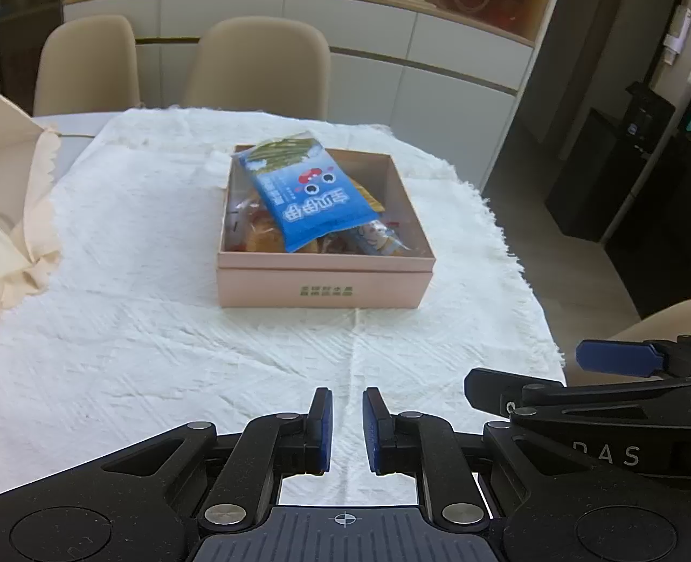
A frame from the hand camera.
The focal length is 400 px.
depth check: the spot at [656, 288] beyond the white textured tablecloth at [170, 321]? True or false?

True

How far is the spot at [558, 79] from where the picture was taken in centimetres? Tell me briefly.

Roughly 248.5 cm from the viewpoint.

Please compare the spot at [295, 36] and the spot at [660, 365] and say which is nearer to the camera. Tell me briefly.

The spot at [660, 365] is the nearer one.

